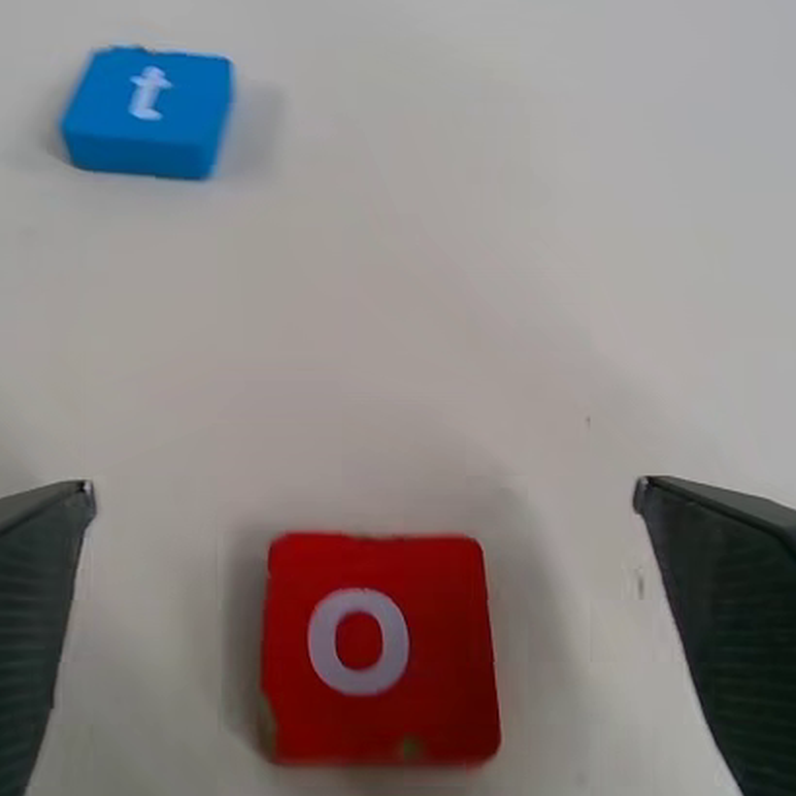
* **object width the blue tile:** 0.034 m
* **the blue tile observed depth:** 0.165 m
